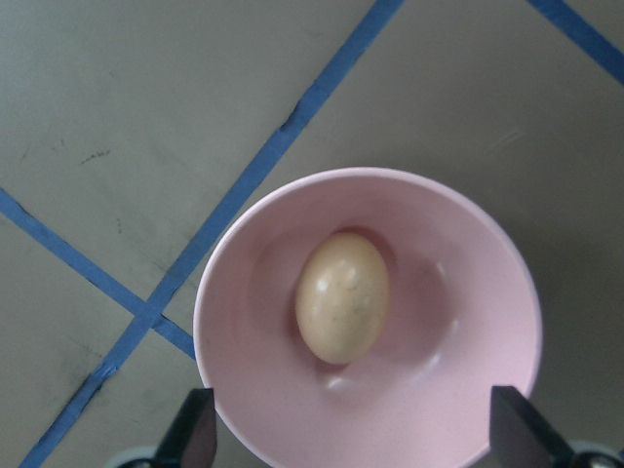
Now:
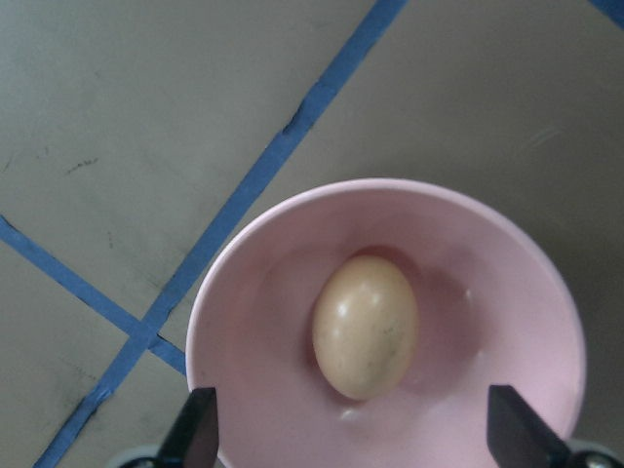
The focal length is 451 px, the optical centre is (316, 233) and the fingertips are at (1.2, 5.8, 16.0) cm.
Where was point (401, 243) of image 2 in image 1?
[379, 225]
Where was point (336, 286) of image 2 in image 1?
[319, 260]
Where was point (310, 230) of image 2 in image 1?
[300, 213]
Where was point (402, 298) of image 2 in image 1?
[376, 272]
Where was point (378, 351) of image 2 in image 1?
[353, 320]
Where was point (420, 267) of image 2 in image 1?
[395, 246]
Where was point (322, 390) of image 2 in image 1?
[304, 359]
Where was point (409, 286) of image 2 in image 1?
[383, 261]
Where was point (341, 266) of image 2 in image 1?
[323, 242]
